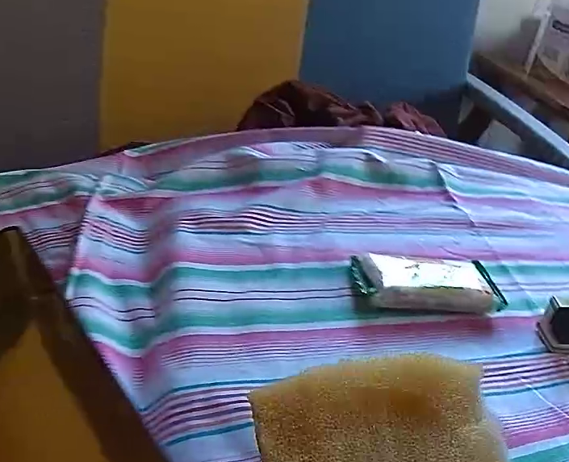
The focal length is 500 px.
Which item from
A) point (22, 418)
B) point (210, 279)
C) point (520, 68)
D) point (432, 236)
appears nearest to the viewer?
point (22, 418)

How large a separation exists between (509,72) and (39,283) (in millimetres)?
1181

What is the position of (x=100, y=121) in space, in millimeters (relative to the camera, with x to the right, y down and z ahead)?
(-358, -230, 910)

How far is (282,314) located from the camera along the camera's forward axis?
12.48 inches

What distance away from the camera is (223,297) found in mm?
323

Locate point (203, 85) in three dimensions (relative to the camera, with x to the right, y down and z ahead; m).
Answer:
(-0.163, -0.287, 0.929)

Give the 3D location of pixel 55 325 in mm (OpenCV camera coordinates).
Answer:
(-149, 49, 293)

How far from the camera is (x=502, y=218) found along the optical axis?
471 millimetres

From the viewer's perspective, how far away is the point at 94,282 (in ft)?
1.057

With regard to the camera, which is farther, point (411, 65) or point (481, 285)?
point (411, 65)

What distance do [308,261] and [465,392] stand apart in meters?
0.277

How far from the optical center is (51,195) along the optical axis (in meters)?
0.429

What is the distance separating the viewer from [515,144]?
147.8 cm

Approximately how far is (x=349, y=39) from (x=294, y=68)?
0.122m

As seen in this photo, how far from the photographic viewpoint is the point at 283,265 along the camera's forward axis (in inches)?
14.21

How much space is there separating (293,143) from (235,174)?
0.092m

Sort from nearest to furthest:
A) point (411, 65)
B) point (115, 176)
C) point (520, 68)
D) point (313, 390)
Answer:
point (313, 390)
point (115, 176)
point (411, 65)
point (520, 68)

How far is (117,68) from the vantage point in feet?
2.885

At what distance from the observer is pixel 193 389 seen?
0.256 m

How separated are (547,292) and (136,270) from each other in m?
0.331

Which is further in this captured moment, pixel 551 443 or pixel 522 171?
pixel 522 171

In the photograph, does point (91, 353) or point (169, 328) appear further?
point (169, 328)

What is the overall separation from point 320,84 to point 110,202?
0.647m
